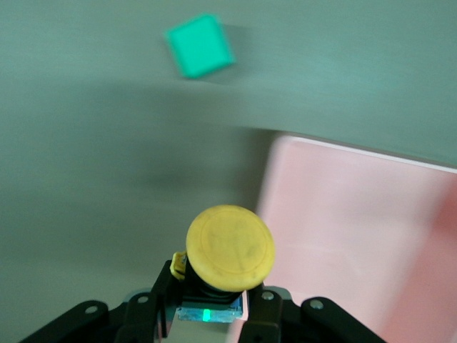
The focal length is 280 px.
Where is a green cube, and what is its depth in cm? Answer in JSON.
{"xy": [198, 44], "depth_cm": 27.0}
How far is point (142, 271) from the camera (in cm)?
41.9
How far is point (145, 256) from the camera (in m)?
0.41
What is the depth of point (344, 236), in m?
0.37
